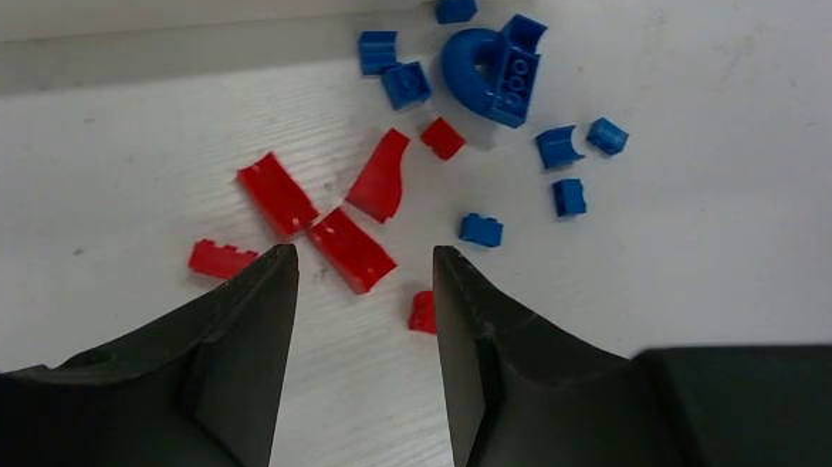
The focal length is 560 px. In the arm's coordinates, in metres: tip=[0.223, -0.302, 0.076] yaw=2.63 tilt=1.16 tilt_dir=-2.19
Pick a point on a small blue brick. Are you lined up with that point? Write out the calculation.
Small blue brick: at (405, 83)
Spot straight below the gripper: (333, 284)
Gap right in the image ≈ 0.026 m
Gap up in the image ≈ 0.084 m
Image right, in the arm's axes = (cos(yaw), sin(yaw)) = (cos(2.63), sin(2.63)) = (-0.872, 0.490)
Image up, in the arm's axes = (-sin(yaw), cos(yaw)) = (-0.490, -0.872)
Move = gap right × image right + gap up × image up = 0.026 × (-0.872, 0.490) + 0.084 × (-0.490, -0.872) = (-0.064, -0.061) m
Goal = tip + move = (0.223, -0.302) + (-0.064, -0.061) = (0.159, -0.363) m
Distance to move = √((-0.064)² + (-0.061)²) = 0.088 m
Lined up (within 0.02 m)? 0.088 ≥ 0.02, so no
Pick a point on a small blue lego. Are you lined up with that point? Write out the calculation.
Small blue lego: at (480, 230)
Spot straight below the gripper: (333, 284)
Gap right in the image ≈ 0.059 m
Gap up in the image ≈ 0.023 m
Image right, in the arm's axes = (cos(yaw), sin(yaw)) = (cos(2.63), sin(2.63)) = (-0.872, 0.490)
Image up, in the arm's axes = (-sin(yaw), cos(yaw)) = (-0.490, -0.872)
Move = gap right × image right + gap up × image up = 0.059 × (-0.872, 0.490) + 0.023 × (-0.490, -0.872) = (-0.063, 0.009) m
Goal = tip + move = (0.223, -0.302) + (-0.063, 0.009) = (0.160, -0.293) m
Distance to move = √((-0.063)² + 0.009²) = 0.064 m
Lined up (within 0.02 m)? 0.064 ≥ 0.02, so no
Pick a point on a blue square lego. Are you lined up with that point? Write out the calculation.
Blue square lego: at (568, 189)
Spot straight below the gripper: (333, 284)
Gap right in the image ≈ 0.101 m
Gap up in the image ≈ 0.043 m
Image right, in the arm's axes = (cos(yaw), sin(yaw)) = (cos(2.63), sin(2.63)) = (-0.872, 0.490)
Image up, in the arm's axes = (-sin(yaw), cos(yaw)) = (-0.490, -0.872)
Move = gap right × image right + gap up × image up = 0.101 × (-0.872, 0.490) + 0.043 × (-0.490, -0.872) = (-0.109, 0.012) m
Goal = tip + move = (0.223, -0.302) + (-0.109, 0.012) = (0.114, -0.290) m
Distance to move = √((-0.109)² + 0.012²) = 0.110 m
Lined up (within 0.02 m)? 0.110 ≥ 0.02, so no
